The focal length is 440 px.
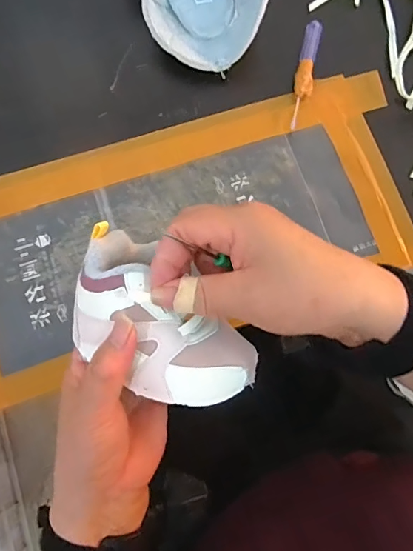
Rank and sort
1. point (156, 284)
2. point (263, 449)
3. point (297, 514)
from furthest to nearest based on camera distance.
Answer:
1. point (263, 449)
2. point (297, 514)
3. point (156, 284)

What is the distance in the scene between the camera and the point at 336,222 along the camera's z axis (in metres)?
0.411

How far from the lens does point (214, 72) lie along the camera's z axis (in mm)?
443

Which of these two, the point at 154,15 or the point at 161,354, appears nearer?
the point at 161,354

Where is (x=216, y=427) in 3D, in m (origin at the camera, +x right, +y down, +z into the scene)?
(0.009, 0.135, 0.388)

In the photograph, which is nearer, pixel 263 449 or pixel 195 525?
pixel 195 525

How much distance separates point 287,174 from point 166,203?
118mm

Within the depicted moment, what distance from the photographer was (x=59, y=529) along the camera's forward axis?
10.77 inches

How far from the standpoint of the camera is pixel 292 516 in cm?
29.6

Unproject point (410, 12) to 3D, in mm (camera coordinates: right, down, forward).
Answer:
(215, -278, 463)

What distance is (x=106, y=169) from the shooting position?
0.422 meters

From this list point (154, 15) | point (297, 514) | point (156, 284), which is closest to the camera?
point (156, 284)

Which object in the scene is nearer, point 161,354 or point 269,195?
point 161,354

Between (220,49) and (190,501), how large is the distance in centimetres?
41.1

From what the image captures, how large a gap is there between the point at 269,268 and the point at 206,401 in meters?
0.100

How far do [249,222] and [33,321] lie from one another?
0.242 m

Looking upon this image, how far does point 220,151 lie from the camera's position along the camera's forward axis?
42.9 centimetres

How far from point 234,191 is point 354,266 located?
0.652 ft

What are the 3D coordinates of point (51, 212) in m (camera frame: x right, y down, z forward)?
(-0.146, -0.060, 0.413)

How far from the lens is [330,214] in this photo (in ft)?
1.354

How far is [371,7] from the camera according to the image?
471mm

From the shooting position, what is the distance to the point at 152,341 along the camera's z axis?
0.876ft

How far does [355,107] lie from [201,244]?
287mm
